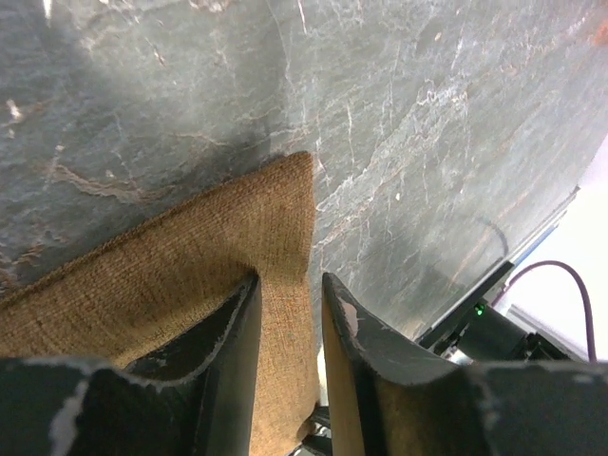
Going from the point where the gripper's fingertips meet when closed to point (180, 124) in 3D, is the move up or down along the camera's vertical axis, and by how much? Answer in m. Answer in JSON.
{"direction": "up", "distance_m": 0.044}

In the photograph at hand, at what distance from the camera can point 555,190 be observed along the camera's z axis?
0.487 m

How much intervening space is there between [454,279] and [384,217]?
207mm

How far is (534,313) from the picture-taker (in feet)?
2.531

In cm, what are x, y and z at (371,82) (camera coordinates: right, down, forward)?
(2.3, -4.9, 13.9)

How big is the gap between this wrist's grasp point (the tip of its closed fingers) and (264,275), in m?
0.009

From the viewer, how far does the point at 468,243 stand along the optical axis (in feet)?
1.121

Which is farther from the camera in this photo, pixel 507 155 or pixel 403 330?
pixel 403 330

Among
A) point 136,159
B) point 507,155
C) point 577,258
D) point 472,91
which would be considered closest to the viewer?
point 136,159

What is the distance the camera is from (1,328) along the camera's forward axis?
8.9 centimetres

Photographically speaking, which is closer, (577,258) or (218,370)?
(218,370)

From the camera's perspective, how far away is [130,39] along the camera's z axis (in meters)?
0.080

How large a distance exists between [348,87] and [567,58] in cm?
21.2

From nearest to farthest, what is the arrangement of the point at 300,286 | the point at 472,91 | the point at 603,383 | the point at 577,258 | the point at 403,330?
the point at 603,383
the point at 300,286
the point at 472,91
the point at 403,330
the point at 577,258

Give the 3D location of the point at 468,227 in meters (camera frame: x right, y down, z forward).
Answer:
(0.126, 0.000, 0.316)

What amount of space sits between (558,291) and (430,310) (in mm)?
481

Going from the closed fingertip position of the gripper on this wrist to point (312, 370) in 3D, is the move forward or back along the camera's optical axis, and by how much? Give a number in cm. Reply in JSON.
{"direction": "forward", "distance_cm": 7.7}

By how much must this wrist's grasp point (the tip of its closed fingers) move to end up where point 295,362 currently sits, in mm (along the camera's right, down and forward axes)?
(1, 49, 58)

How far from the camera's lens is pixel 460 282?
0.400 meters

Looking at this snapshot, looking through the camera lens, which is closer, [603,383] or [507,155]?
[603,383]

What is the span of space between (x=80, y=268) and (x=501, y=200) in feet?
1.067

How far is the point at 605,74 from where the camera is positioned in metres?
0.353

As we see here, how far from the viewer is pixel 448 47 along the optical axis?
0.527 ft

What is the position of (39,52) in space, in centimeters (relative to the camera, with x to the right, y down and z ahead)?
(-4.7, -3.1, 7.0)

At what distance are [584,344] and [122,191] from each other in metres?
0.840

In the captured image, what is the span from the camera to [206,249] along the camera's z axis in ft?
0.397
